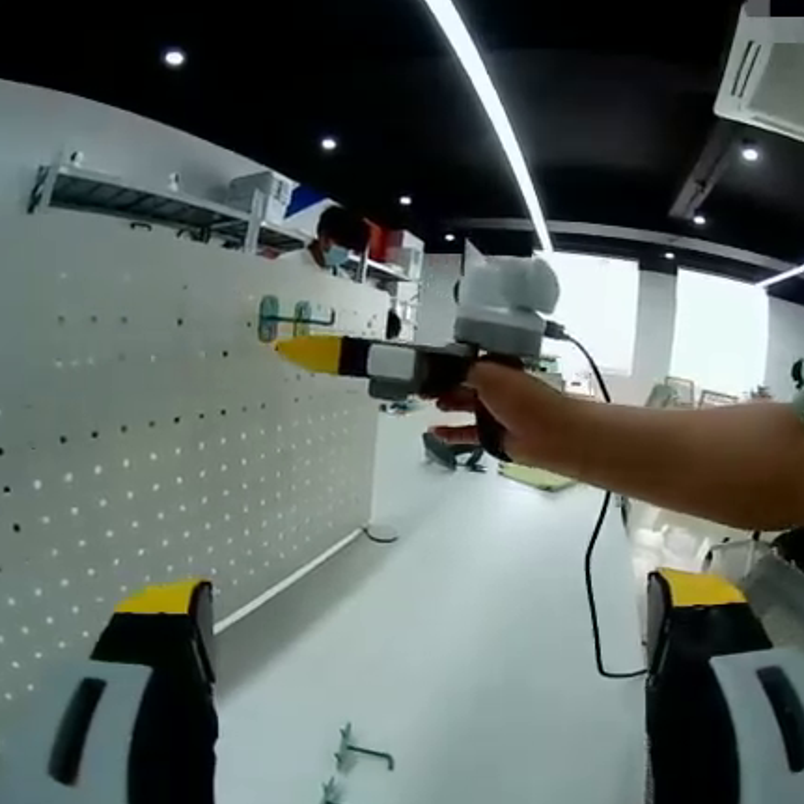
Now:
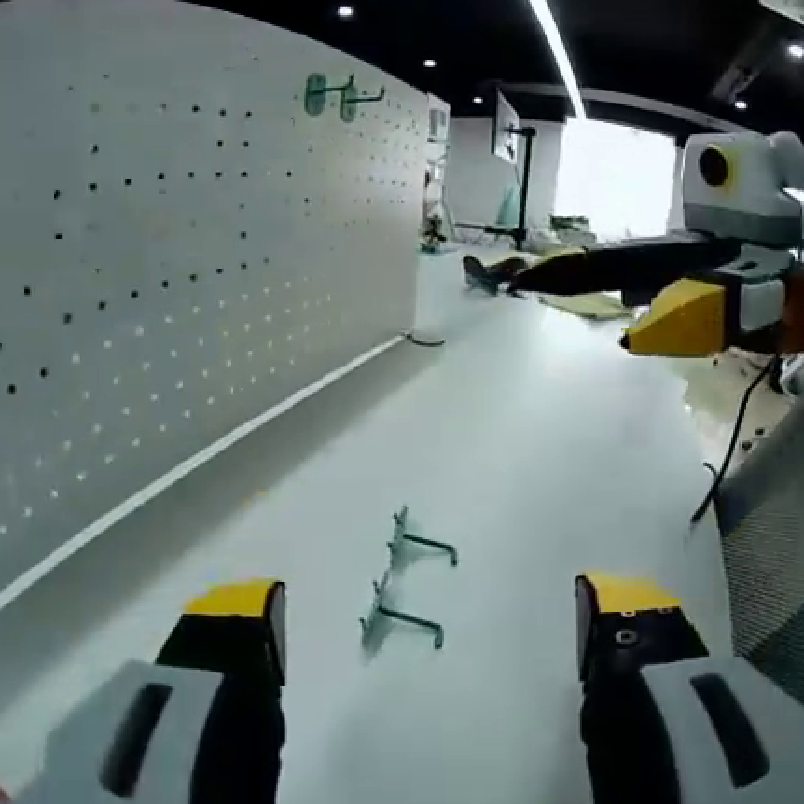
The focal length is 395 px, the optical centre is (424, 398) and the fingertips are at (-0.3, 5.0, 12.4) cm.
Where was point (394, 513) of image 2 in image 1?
[340, 728]
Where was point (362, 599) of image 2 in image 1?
[313, 795]
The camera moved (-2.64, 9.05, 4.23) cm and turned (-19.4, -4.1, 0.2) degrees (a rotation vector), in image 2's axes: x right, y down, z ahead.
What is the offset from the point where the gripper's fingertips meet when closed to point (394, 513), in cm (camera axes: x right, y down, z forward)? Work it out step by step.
Same point in image 1: (340, 728)
Lens distortion: too large to triangulate
Estimated depth ≈ 25.0 cm
Right of the camera ≈ -2.0 cm
Down from the camera ≈ 7.5 cm
From the fingertips = (right, down, depth) − fingertips = (-2.0, 7.5, 25.0) − (-0.3, 5.0, 12.4) = (-1.7, 2.5, 12.6) cm
If I closed now, would that point be between the fingertips? no
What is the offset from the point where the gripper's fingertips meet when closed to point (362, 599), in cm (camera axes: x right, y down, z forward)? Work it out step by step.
Same point in image 1: (313, 795)
Lens distortion: too large to triangulate
Estimated depth ≈ 20.6 cm
Right of the camera ≈ -3.6 cm
Down from the camera ≈ 11.6 cm
From the fingertips = (right, down, depth) − fingertips = (-3.6, 11.6, 20.6) − (-0.3, 5.0, 12.4) = (-3.3, 6.6, 8.2) cm
If I closed now, would that point be between the fingertips? no
